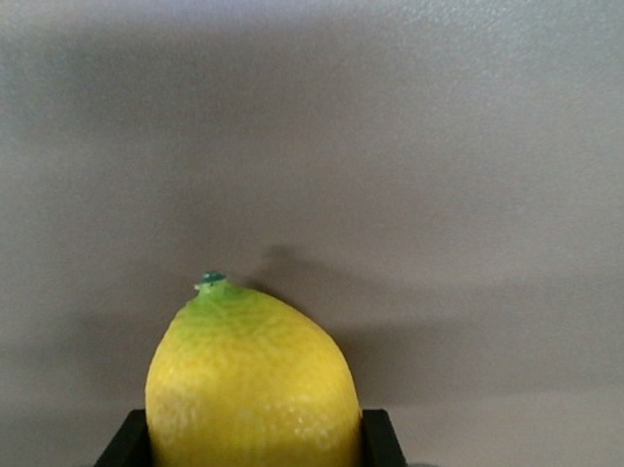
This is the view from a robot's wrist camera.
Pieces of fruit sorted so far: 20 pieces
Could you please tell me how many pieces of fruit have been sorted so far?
20 pieces
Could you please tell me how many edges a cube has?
A cube has twelve edges.
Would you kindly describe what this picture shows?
A yellow lemon with a greenish tip sits between two black gripper fingers in front of a plain greyish surface.
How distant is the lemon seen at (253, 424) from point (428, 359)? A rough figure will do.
3 in
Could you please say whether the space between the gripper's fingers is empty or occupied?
It is occupied.
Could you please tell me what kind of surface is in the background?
A plain, smooth greyish surface
